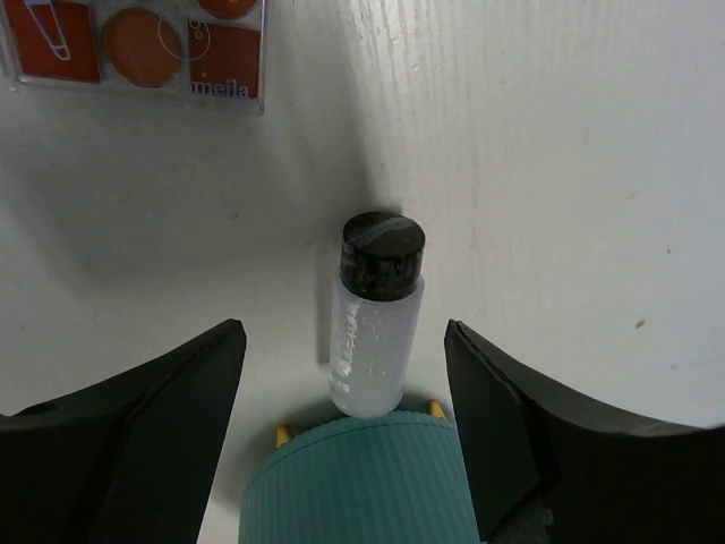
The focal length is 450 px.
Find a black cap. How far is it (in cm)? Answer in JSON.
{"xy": [383, 243], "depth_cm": 15.2}
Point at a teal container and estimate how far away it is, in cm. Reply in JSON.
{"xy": [356, 481], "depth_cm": 20.2}
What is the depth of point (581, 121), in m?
0.165
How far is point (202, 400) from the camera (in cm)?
11.0
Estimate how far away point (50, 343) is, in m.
0.179
